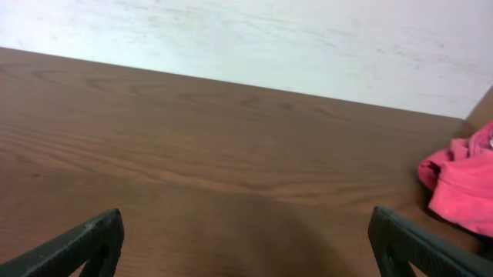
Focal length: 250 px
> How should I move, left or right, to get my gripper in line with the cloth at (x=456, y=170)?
Right
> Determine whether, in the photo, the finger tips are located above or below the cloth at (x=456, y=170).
Below
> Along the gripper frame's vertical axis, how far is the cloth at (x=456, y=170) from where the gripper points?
9.6 centimetres down
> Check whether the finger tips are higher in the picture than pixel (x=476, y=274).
Yes
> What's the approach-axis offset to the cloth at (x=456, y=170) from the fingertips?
19.6 centimetres
